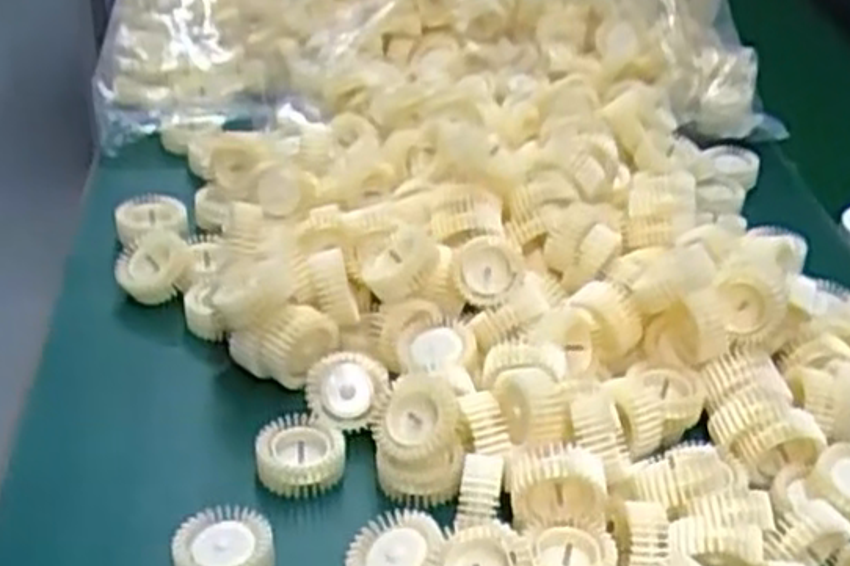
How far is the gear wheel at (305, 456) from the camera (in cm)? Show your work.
Edge pixels: (254, 456), (346, 456)
True span ≈ 3.3 cm
Span in pixels = 346 − 254 = 92 px
Focal length ≈ 1070 px
Distance from the camera = focal length × true span / span in pixels = 1070 × 3.3 / 92 = 38.4 cm
